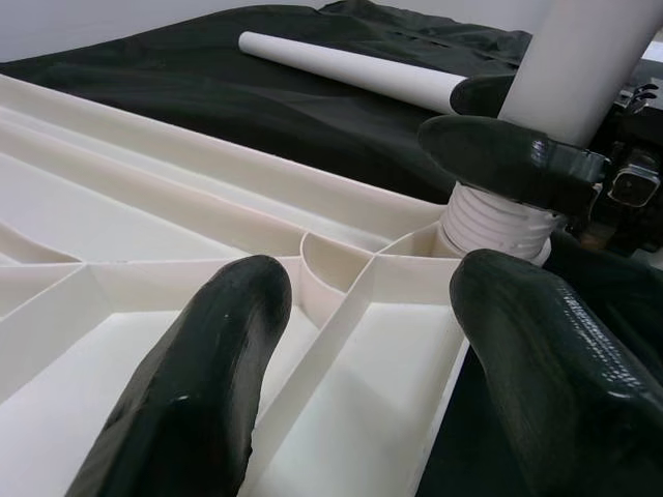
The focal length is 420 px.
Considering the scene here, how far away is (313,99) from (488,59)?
27.0 cm

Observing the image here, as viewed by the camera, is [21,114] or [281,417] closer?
[281,417]

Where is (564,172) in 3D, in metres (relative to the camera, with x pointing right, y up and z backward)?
(0.080, 0.026, -0.147)

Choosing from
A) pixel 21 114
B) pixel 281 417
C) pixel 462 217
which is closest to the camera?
pixel 281 417

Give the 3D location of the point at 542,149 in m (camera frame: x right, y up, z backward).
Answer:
(0.073, 0.034, -0.147)

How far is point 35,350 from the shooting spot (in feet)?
0.504

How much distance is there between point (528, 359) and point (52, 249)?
20.8 cm

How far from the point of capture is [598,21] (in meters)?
0.137

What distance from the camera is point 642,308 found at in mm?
196

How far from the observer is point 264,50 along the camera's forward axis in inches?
16.77

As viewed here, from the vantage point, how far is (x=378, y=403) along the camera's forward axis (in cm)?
14.7

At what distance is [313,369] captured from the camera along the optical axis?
5.97 inches

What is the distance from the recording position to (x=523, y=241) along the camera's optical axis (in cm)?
18.0

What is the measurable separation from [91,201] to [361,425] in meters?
0.200

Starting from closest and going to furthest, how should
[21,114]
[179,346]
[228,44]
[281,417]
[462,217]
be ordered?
[179,346] → [281,417] → [462,217] → [21,114] → [228,44]

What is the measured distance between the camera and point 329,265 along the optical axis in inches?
7.61

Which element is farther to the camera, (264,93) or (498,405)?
(264,93)

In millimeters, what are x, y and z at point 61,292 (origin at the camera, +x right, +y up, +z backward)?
(-103, -17, -159)

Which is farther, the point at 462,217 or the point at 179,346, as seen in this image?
the point at 462,217

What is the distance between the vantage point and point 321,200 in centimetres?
23.4

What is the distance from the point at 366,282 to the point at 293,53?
315 millimetres

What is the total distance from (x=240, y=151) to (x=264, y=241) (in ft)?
0.209

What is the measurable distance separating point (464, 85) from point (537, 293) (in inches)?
6.04
